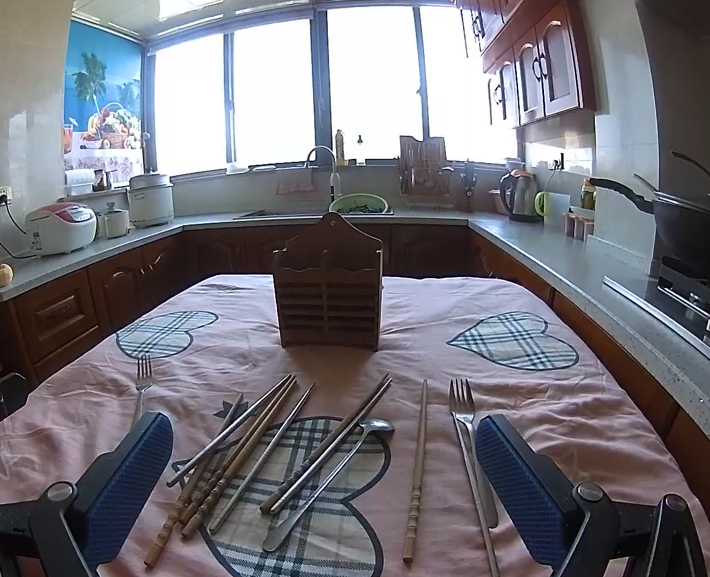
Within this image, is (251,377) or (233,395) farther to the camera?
(251,377)

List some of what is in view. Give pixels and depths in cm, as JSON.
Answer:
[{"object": "slatted wooden utensil holder", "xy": [328, 291], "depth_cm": 49.5}, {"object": "steel spoon", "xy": [376, 426], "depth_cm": 33.2}, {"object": "rice cooker", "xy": [62, 226], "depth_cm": 109.6}, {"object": "steel fork", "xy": [469, 420], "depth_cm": 34.6}, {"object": "pink cloth", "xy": [580, 412], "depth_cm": 32.8}]

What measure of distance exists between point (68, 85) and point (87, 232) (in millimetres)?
1129

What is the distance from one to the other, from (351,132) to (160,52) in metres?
1.718

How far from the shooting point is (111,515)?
2.32 inches

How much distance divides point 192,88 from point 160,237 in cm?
145.2

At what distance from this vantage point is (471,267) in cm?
155.1

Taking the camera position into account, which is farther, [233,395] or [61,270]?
[61,270]

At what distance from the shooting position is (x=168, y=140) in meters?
2.355

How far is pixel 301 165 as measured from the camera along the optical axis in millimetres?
2300

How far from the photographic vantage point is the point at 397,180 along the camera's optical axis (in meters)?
2.125

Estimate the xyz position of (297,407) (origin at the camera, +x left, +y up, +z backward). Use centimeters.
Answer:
(6.0, -12.8, -37.2)

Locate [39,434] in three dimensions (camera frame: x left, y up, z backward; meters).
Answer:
(0.356, -0.164, -0.272)

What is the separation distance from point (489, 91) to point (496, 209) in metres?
0.750

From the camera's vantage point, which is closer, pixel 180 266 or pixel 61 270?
pixel 61 270

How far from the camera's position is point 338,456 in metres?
0.307

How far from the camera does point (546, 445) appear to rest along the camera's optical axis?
0.928ft

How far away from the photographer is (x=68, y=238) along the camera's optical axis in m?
1.136
